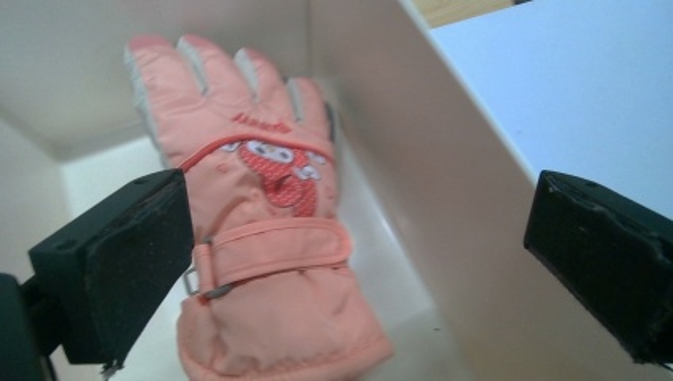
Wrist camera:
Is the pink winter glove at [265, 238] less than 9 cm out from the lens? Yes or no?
No.

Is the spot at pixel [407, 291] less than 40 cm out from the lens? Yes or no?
Yes.

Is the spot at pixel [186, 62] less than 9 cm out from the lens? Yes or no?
No.

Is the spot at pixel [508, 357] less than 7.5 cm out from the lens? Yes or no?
No.

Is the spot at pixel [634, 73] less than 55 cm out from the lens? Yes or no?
Yes.

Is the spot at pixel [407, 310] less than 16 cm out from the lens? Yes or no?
No.

